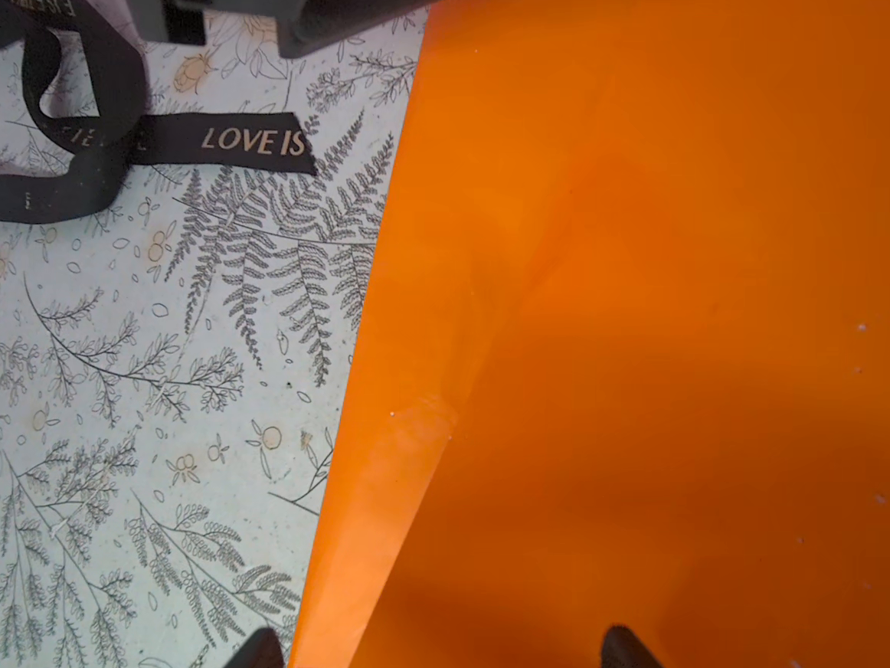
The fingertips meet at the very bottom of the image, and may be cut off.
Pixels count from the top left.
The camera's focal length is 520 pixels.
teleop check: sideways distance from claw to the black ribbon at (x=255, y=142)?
left 7.6 centimeters

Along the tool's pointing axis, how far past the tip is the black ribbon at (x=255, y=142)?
about 17.7 centimeters

